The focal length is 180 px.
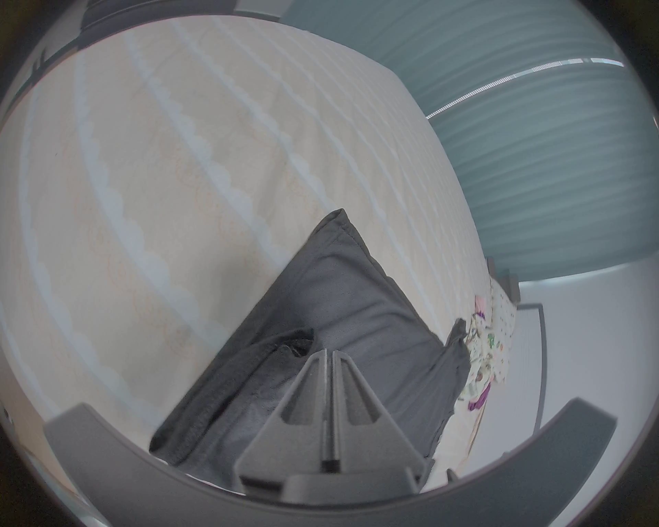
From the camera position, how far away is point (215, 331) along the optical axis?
4.11 inches

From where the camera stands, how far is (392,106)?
1.313 feet

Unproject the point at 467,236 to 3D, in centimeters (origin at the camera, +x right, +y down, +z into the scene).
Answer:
(61.6, -12.0, 65.7)

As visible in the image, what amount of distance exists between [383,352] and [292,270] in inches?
5.55

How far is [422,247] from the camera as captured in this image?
0.31 meters

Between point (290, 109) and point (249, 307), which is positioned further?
point (290, 109)

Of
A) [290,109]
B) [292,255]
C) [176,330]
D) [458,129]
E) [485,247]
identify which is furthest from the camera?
[485,247]

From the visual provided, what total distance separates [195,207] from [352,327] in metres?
0.17

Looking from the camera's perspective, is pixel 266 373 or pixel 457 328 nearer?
pixel 266 373

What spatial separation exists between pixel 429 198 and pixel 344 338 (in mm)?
401

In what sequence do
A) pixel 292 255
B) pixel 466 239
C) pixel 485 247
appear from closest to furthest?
1. pixel 292 255
2. pixel 466 239
3. pixel 485 247

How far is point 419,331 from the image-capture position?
24.4 cm

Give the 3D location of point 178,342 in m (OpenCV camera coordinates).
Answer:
(-0.097, 0.051, 0.088)

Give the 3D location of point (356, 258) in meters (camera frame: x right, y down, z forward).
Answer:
(0.029, -0.006, 0.180)

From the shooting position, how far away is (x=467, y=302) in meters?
0.51

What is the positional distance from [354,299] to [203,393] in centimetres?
14.5

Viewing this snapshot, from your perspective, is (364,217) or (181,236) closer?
(181,236)

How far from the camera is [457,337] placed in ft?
1.15

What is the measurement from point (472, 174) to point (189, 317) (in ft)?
5.30

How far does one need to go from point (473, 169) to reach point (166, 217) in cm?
159.4

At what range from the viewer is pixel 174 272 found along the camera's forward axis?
94 millimetres

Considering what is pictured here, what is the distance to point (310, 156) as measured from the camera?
0.18m

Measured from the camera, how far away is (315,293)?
0.15 meters
